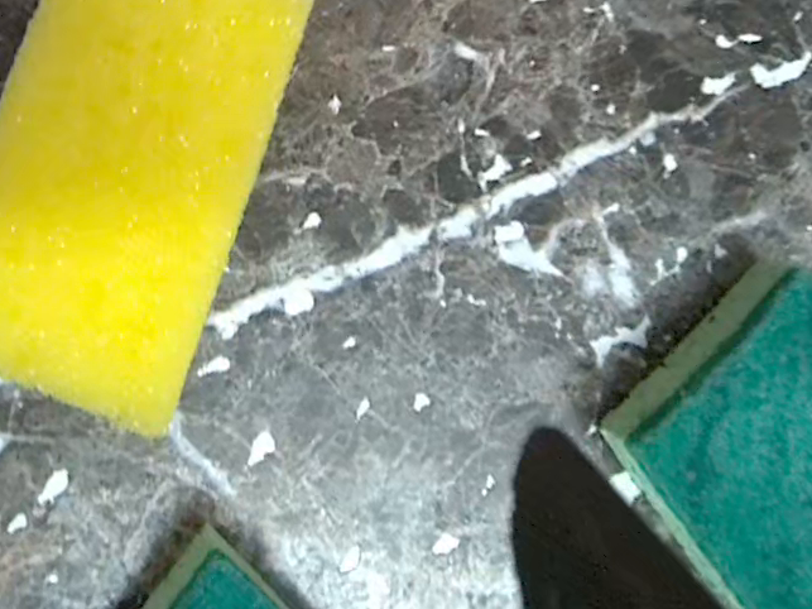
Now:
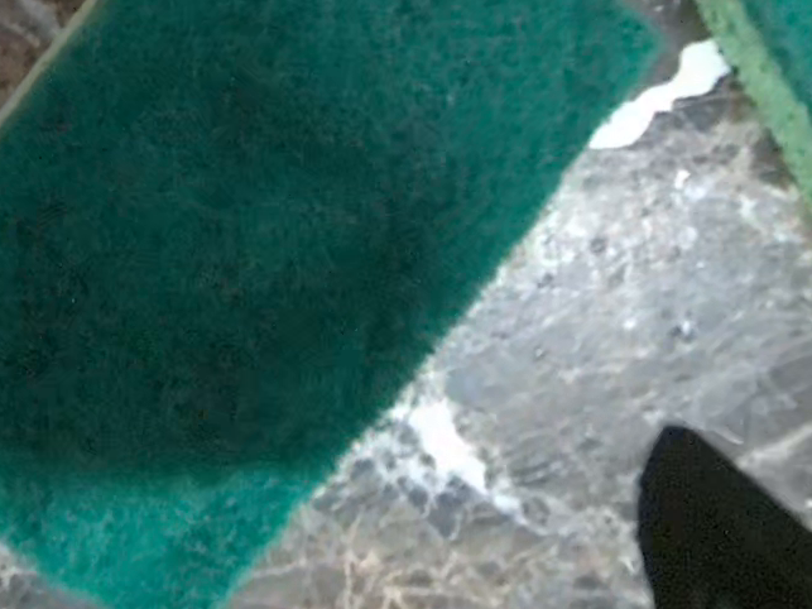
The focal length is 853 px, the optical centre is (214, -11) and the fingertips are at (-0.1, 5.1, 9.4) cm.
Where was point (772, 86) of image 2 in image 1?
[662, 506]
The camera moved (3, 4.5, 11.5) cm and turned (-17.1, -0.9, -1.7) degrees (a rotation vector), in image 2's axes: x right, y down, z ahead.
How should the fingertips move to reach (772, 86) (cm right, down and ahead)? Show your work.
In image 1: (662, 506)
Lens distortion: small
With the camera's turn undone = (662, 506) rotated by (17.1, 0.9, 1.7) degrees = (614, 217)
Disparity in x = 614 − 772 = -158 px
Pixels from centre = 614 − 214 = 400 px
Depth = (focal length × move right − pixels from centre × move ahead) / disparity = (853 × 3 − 400 × 11.5) / (-158) = (2559 − 4600) / (-158) = -2041 / (-158) = 12.9 cm
Right of the camera = (x − centre x) × depth / focal length = (772 − 214) × 12.9 / 853 = 8.4 cm
Down from the camera = (y − centre y) × depth / focal length = (86 − (-11)) × 12.9 / 853 = 1.5 cm
From the fingertips = (right, down, depth) − fingertips = (8.4, 1.5, 12.9) − (-0.1, 5.1, 9.4) = (8.5, -3.6, 3.5) cm
Between the fingers? no
